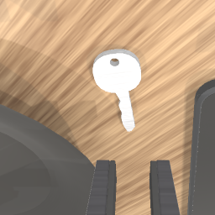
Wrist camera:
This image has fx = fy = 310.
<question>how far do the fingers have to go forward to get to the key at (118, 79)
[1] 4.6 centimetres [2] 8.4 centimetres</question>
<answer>1</answer>
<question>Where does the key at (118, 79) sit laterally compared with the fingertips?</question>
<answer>0.6 centimetres left.</answer>
